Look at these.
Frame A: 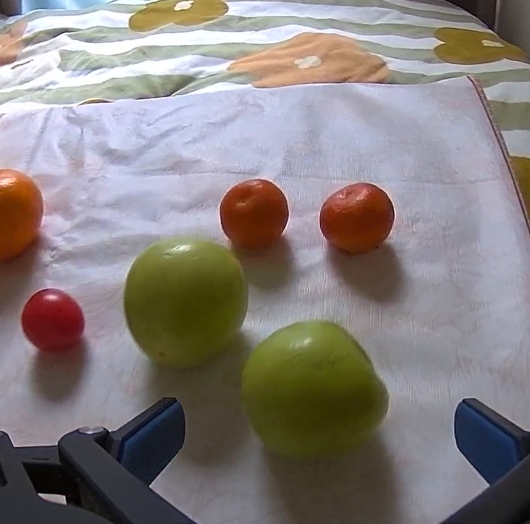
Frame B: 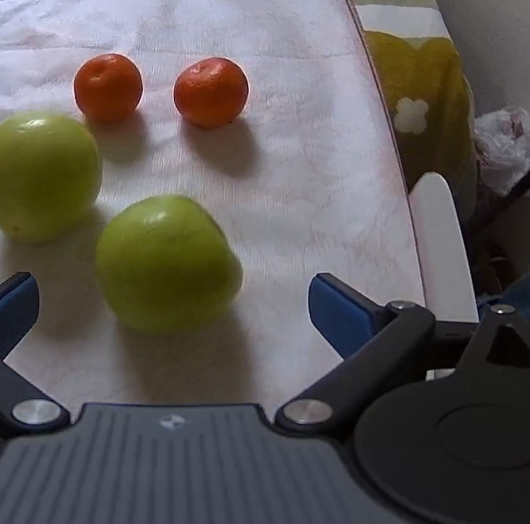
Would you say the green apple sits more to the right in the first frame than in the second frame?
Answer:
yes
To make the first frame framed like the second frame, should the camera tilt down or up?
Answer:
down
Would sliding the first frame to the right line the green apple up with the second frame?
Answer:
no
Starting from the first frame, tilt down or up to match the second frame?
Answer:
down
